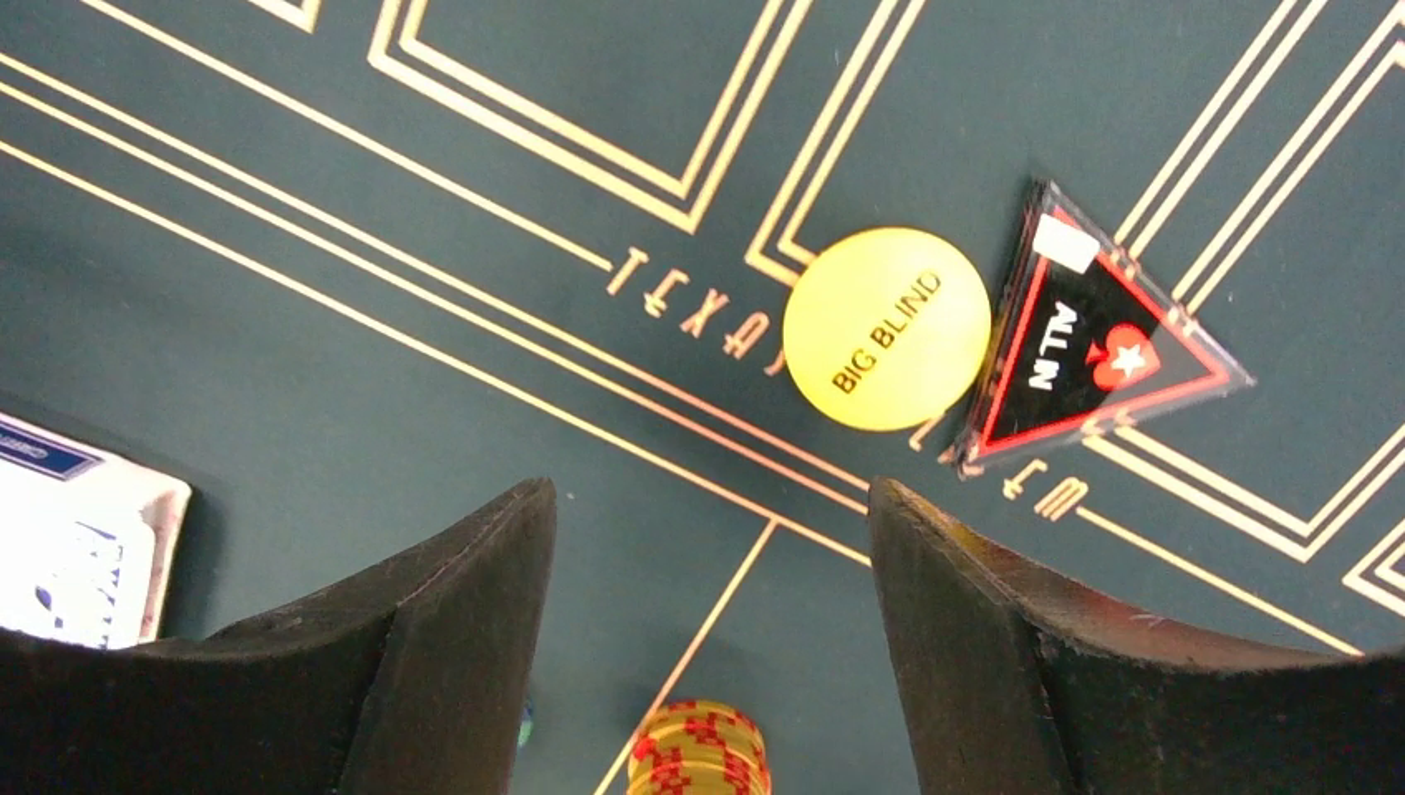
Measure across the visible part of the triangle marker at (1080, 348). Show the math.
Actual size ≈ 6.1 cm
Endpoints: (958, 473), (1148, 279)
Apparent size = √((1148 - 958)² + (473 - 279)²) = 272 px
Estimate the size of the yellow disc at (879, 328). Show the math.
Actual size ≈ 4.8 cm
Endpoints: (782, 328), (989, 328)
Apparent size = 989 - 782 = 207 px
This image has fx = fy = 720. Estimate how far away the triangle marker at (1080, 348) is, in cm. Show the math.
Distance = focal length · actual size / apparent size = 720 · 6.1 / 272 = 16.1 cm
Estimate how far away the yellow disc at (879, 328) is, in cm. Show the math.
Distance = focal length · actual size / apparent size = 720 · 4.8 / 207 = 16.7 cm
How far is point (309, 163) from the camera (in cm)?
16.2
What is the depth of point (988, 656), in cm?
8.4
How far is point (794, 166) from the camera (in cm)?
15.8
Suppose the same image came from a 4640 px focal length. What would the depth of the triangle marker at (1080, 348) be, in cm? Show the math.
Distance = focal length · actual size / apparent size = 4640 · 6.1 / 272 = 104.1 cm
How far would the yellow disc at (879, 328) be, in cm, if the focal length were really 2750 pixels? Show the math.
Distance = focal length · actual size / apparent size = 2750 · 4.8 / 207 = 63.8 cm
